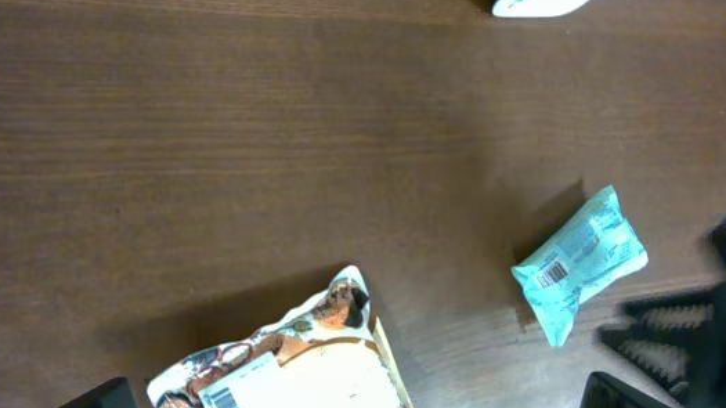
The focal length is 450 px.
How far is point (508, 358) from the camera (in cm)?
38.0
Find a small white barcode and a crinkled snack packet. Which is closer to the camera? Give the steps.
Small white barcode: pixel (224, 400), depth ≈ 27.1 cm
Crinkled snack packet: pixel (592, 253), depth ≈ 37.6 cm
Compare the depths: 27.1 < 37.6
Closer: small white barcode
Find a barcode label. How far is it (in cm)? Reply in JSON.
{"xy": [556, 270], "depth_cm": 37.0}
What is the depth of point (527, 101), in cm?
37.9
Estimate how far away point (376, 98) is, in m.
0.332
